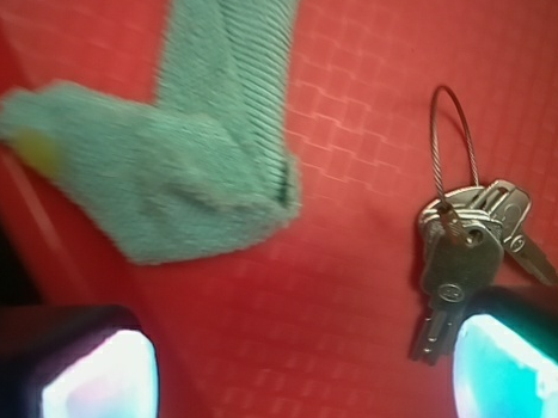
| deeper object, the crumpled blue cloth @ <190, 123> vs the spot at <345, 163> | The spot at <345, 163> |
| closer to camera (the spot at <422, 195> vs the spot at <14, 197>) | The spot at <14, 197> |
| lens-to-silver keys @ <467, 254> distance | 0.128 meters |
